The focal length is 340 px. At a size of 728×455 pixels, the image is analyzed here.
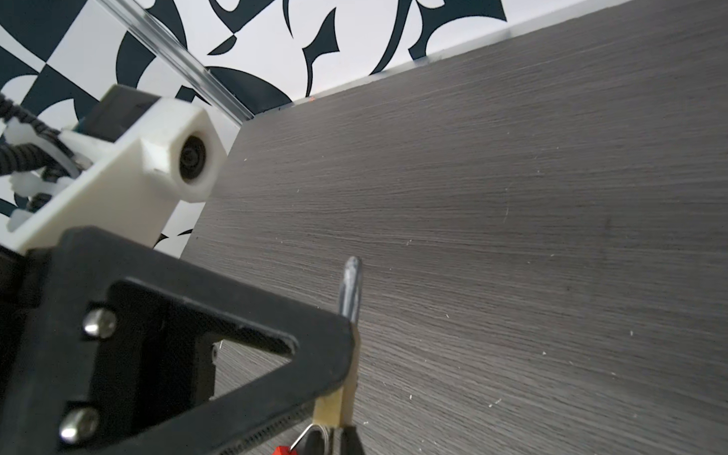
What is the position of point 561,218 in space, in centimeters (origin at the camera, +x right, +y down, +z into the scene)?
(13.7, -0.5, 25.2)

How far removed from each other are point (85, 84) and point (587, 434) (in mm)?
757

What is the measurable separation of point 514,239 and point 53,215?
0.266 m

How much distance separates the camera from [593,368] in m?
0.200

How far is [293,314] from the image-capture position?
0.088 metres

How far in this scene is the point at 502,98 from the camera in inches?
13.11

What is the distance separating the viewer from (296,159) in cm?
50.1

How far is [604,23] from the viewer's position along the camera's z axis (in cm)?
31.0

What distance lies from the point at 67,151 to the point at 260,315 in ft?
0.372

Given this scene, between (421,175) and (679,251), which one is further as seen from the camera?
(421,175)

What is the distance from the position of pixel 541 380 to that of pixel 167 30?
737mm

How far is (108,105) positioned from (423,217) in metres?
0.247

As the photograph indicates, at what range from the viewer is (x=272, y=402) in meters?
0.077

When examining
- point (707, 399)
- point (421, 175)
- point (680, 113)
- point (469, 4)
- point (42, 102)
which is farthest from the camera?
point (42, 102)

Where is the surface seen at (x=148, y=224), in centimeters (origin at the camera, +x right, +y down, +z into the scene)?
(-9.1, -0.1, 13.3)

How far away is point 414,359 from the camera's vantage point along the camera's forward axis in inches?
10.19

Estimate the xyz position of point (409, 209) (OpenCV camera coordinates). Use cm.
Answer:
(4.2, -1.4, 33.4)

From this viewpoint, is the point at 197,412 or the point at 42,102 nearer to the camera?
the point at 197,412

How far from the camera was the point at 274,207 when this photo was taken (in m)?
0.479

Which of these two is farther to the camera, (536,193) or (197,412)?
(536,193)

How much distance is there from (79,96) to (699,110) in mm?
753

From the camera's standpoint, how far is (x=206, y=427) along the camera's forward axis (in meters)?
0.072

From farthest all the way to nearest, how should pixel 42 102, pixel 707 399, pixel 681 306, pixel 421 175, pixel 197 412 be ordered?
1. pixel 42 102
2. pixel 421 175
3. pixel 681 306
4. pixel 707 399
5. pixel 197 412
